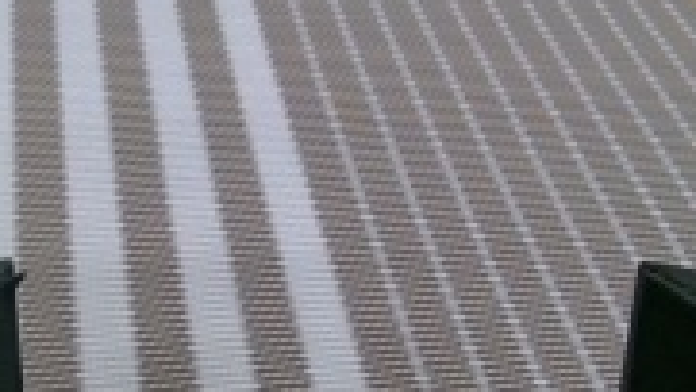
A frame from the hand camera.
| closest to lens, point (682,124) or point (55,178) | point (55,178) |
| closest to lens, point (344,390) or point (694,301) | point (694,301) |
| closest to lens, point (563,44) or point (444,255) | point (444,255) |
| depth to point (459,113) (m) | 0.23 |
